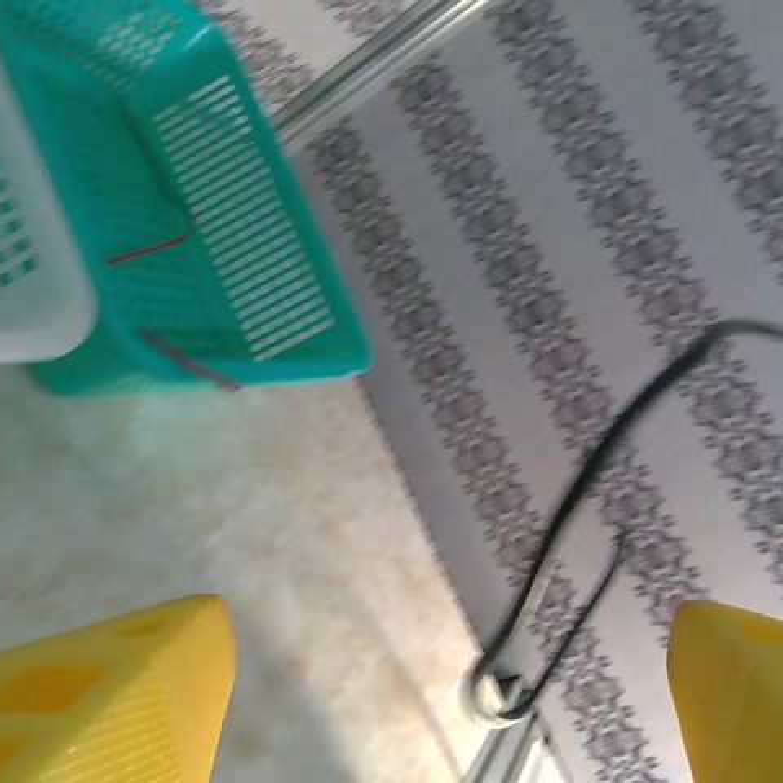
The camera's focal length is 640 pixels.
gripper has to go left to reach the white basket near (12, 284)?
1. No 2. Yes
2.
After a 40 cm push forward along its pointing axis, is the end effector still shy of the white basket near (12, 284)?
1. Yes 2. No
2.
